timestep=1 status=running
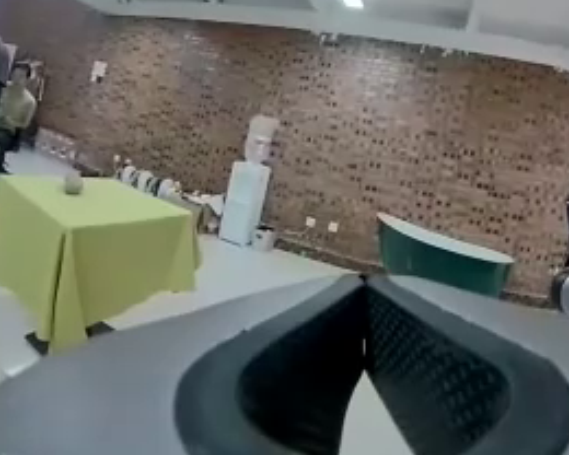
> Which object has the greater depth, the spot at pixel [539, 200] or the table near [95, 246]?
spot at pixel [539, 200]
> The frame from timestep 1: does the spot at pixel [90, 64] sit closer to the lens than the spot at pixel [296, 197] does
no
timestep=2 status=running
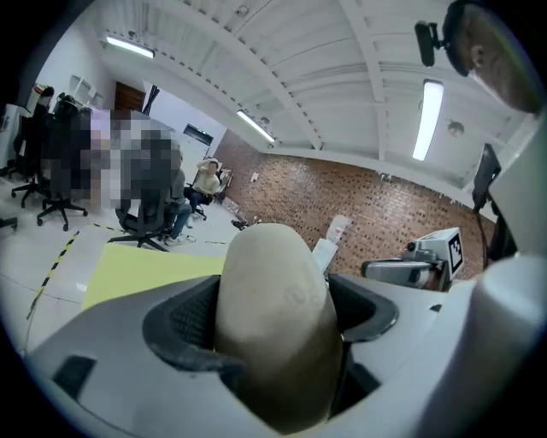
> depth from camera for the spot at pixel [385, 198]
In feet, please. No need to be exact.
6
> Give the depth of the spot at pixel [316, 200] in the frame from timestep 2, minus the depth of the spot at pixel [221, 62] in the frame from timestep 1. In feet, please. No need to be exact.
-3
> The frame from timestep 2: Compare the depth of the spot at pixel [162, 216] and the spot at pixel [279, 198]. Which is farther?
spot at pixel [279, 198]
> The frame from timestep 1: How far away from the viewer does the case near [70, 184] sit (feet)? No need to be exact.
4
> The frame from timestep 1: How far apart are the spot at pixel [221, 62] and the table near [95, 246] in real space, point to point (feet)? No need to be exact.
11
